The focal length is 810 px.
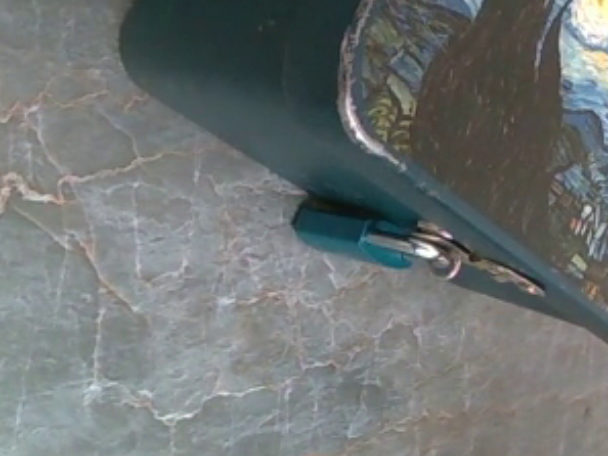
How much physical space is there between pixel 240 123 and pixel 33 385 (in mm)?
74

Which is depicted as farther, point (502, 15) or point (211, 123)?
point (211, 123)

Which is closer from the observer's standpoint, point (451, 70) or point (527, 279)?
point (451, 70)

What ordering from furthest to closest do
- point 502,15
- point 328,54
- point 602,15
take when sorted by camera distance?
point 602,15, point 502,15, point 328,54

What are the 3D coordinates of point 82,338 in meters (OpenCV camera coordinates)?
(-0.050, 0.025, 0.191)

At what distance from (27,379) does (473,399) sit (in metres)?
0.180

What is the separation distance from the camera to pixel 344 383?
256mm

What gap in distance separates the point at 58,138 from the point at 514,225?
98 mm

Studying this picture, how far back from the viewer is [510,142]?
0.157m

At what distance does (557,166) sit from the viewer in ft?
0.563

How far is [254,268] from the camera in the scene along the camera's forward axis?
0.725ft

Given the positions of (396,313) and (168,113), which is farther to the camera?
(396,313)

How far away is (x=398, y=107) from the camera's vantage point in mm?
133

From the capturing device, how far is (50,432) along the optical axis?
19.1 cm

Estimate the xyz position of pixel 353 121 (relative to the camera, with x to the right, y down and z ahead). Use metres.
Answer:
(0.008, -0.017, 0.128)

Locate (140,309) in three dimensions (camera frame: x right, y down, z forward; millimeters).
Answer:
(-39, 19, 200)

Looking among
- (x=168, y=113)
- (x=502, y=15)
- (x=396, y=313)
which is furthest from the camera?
(x=396, y=313)

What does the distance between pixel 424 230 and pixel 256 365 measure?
0.064 metres

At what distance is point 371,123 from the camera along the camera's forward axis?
0.426 ft

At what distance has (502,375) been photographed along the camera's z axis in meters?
0.320

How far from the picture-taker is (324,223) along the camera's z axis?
218 millimetres

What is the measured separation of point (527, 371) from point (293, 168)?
0.603 feet

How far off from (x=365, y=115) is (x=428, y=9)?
2.3 centimetres
